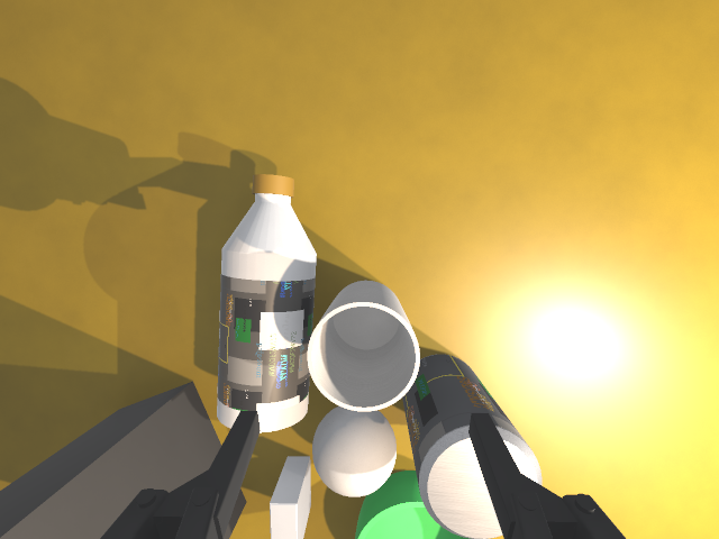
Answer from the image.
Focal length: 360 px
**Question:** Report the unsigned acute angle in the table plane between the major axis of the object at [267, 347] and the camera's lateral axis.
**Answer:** Roughly 86 degrees

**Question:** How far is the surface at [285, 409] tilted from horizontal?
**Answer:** Roughly 42 degrees

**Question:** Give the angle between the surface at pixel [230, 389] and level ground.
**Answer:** Roughly 27 degrees

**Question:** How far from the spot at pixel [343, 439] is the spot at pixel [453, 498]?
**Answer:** Roughly 9.1 centimeters

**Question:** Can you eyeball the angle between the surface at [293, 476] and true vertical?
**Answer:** Roughly 0 degrees

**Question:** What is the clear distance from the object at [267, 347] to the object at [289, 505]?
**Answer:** Roughly 5.9 centimeters

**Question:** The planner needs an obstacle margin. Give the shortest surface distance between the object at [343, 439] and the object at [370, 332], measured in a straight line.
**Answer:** Roughly 3.4 centimeters

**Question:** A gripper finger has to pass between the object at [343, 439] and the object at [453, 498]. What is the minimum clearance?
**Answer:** Roughly 1.4 centimeters

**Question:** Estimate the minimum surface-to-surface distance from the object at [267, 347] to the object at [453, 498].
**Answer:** Roughly 7.6 centimeters

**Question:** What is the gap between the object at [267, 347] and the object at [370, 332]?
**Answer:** Roughly 1.0 centimeters

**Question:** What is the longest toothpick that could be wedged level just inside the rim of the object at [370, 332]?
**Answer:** Roughly 5.9 centimeters

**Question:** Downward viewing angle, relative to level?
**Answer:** Roughly 84 degrees

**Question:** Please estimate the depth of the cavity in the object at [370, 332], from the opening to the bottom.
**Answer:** Roughly 10.0 centimeters

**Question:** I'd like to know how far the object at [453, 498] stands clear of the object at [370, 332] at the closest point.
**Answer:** Roughly 2.6 centimeters

